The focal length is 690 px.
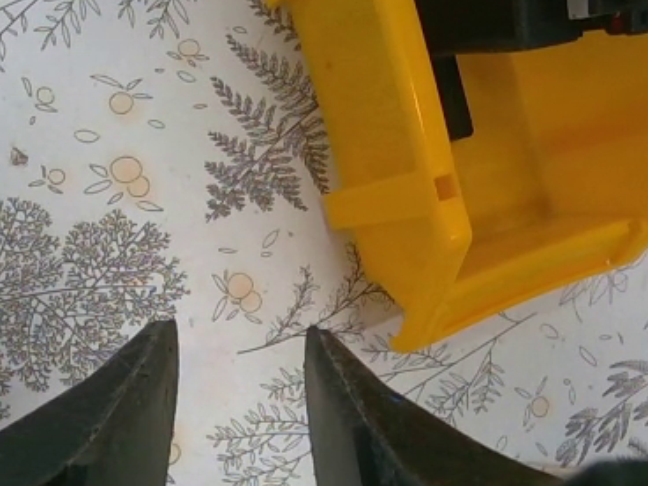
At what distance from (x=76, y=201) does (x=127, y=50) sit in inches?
2.31

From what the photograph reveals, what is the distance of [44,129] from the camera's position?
23.2 centimetres

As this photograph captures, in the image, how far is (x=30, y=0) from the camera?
23.2 centimetres

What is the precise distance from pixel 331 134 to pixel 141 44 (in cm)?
7.8

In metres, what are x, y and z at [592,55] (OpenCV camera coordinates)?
(0.104, -0.073, 0.281)

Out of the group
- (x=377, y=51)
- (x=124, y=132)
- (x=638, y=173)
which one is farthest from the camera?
(x=638, y=173)

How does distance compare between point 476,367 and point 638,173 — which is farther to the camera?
point 476,367

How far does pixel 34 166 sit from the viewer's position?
0.229 metres

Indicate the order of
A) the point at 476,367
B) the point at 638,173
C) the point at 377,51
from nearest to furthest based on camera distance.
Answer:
the point at 377,51, the point at 638,173, the point at 476,367

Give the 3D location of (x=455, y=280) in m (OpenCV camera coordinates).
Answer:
(0.045, 0.013, 0.245)

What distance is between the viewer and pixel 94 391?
98 mm

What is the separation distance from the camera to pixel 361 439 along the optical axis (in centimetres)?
8.6

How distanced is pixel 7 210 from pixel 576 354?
25.1 centimetres

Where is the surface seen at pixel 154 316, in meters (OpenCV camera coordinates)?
(-0.062, 0.026, 0.245)

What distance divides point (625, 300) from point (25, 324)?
0.268 m

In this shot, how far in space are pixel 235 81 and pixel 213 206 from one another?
0.049 metres

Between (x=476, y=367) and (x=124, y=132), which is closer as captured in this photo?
(x=124, y=132)

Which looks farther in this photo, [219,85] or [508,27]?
[219,85]

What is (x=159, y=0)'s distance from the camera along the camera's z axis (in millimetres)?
252

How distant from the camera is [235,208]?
0.851ft

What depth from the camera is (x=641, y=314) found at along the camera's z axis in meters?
0.343

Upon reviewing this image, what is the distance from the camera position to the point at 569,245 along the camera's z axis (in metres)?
0.270

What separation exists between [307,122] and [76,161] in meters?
0.091
